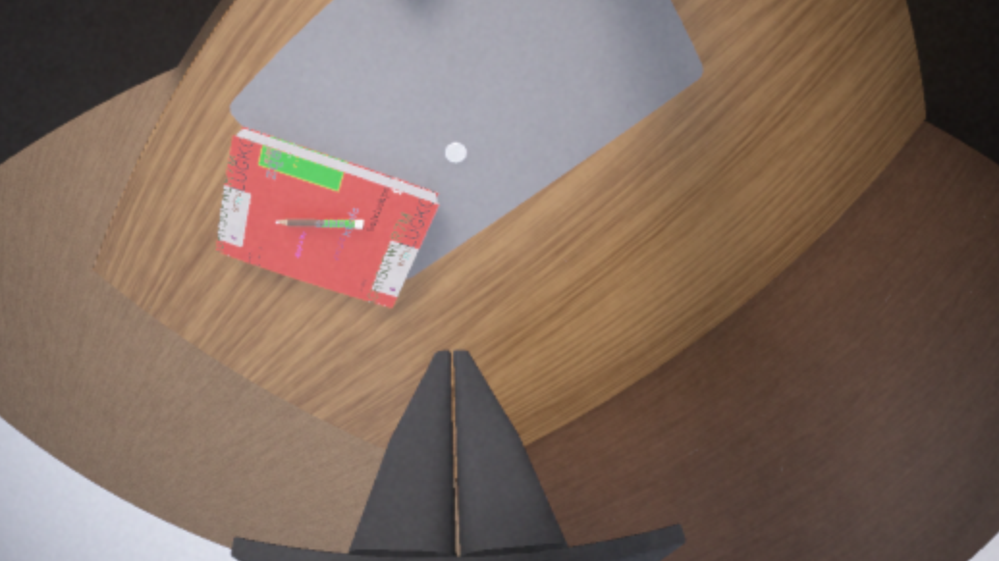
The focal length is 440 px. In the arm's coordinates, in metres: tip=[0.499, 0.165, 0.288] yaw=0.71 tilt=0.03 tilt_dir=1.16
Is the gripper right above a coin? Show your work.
Coin: at (456, 153)
Where the gripper would land: (435, 110)
Error right in the image: about 0.019 m
Error up in the image: about -0.044 m
Image right, in the arm's axes = (cos(yaw), sin(yaw)) = (cos(0.71), sin(0.71)) = (0.758, 0.652)
Image up, in the arm's axes = (-sin(yaw), cos(yaw)) = (-0.652, 0.758)
Move = error right * image right + error up * image up = 0.019 * (0.758, 0.652) + (-0.044) * (-0.652, 0.758) = (0.043, -0.021) m
Goal = tip + move = (0.499, 0.165) + (0.043, -0.021) = (0.542, 0.144) m
Length of the move = sqrt(0.043^2 + (-0.021)^2) = 0.048 m
Lined up (within 0.02 m)? 0.048 >= 0.02, so no
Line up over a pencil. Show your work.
Pencil: at (323, 222)
Where the gripper would land: (435, 110)
Error right in the image: about -0.117 m
Error up in the image: about -0.099 m
Image right, in the arm's axes = (cos(yaw), sin(yaw)) = (cos(0.71), sin(0.71)) = (0.758, 0.652)
Image up, in the arm's axes = (-sin(yaw), cos(yaw)) = (-0.652, 0.758)
Move = error right * image right + error up * image up = -0.117 * (0.758, 0.652) + (-0.099) * (-0.652, 0.758) = (-0.024, -0.151) m
Goal = tip + move = (0.499, 0.165) + (-0.024, -0.151) = (0.475, 0.014) m
Length of the move = sqrt((-0.024)^2 + (-0.151)^2) = 0.153 m
Lined up before the move (within 0.02 m)? 0.153 >= 0.02, so no
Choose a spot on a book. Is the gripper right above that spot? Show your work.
Book: at (321, 193)
Where the gripper would land: (435, 110)
Error right in the image: about -0.115 m
Error up in the image: about -0.070 m
Image right, in the arm's axes = (cos(yaw), sin(yaw)) = (cos(0.71), sin(0.71)) = (0.758, 0.652)
Image up, in the arm's axes = (-sin(yaw), cos(yaw)) = (-0.652, 0.758)
Move = error right * image right + error up * image up = -0.115 * (0.758, 0.652) + (-0.070) * (-0.652, 0.758) = (-0.042, -0.128) m
Goal = tip + move = (0.499, 0.165) + (-0.042, -0.128) = (0.457, 0.037) m
Length of the move = sqrt((-0.042)^2 + (-0.128)^2) = 0.135 m
Lined up (within 0.02 m)? 0.135 >= 0.02, so no
